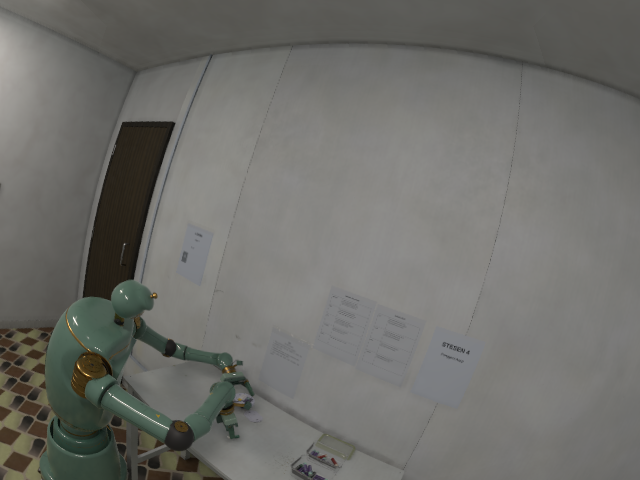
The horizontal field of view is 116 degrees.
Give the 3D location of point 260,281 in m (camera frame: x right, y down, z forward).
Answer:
(-0.287, 0.200, 1.497)

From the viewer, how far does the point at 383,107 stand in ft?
4.306

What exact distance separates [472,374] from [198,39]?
237.7cm

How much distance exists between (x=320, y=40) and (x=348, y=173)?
2.603 ft

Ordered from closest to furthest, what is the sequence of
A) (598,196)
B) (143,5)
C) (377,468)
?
1. (598,196)
2. (377,468)
3. (143,5)

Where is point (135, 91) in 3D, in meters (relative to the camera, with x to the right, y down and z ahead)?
(-1.686, -1.357, 2.325)

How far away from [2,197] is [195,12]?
6.875 feet

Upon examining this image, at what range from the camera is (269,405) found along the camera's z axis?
1360 mm

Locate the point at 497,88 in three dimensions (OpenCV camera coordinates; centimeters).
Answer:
(75.8, -64.7, 109.4)

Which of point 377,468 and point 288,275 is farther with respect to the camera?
point 288,275

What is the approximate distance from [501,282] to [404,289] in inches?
15.15

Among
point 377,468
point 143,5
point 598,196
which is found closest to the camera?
point 598,196

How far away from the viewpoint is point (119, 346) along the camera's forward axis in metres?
0.840

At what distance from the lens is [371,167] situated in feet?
4.306

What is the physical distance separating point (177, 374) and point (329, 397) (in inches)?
29.29

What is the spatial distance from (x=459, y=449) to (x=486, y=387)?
302 mm

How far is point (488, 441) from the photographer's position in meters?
0.972

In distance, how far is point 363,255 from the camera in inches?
50.86

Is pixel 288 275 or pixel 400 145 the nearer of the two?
pixel 400 145

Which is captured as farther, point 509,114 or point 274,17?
point 274,17

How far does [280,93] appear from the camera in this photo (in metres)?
1.568

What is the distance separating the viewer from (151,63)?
2.157m

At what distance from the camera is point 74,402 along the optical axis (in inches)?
27.99
